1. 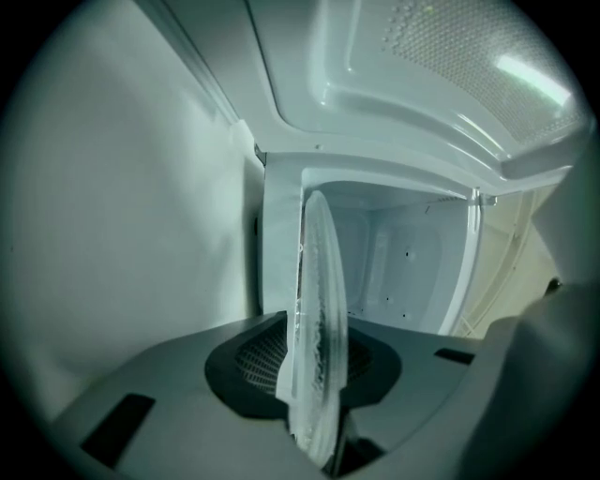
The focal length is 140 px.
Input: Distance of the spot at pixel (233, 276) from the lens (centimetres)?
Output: 10.1
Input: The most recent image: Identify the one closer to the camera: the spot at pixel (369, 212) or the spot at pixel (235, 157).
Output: spot at pixel (235, 157)
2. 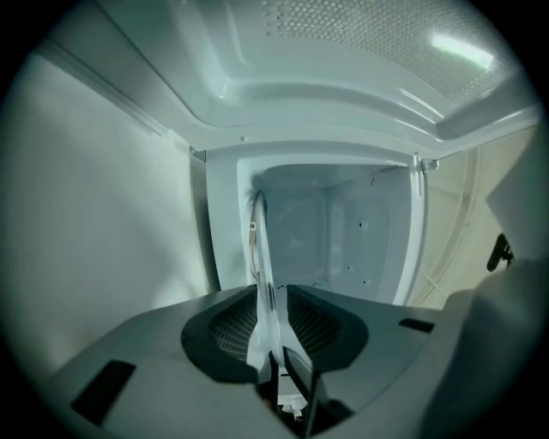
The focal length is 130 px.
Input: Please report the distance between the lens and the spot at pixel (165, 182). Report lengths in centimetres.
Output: 7.6
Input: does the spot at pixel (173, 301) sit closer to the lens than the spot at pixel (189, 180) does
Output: yes
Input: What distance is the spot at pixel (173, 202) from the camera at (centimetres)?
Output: 8.5
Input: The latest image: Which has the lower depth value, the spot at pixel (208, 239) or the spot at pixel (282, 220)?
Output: spot at pixel (208, 239)
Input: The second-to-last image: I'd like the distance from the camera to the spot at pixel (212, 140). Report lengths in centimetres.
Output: 6.5
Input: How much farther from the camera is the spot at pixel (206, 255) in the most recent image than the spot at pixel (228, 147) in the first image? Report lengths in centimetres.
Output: 4.0
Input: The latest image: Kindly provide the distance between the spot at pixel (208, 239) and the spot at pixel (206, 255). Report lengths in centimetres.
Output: 1.7
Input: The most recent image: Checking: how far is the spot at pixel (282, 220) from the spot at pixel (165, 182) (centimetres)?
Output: 30.1
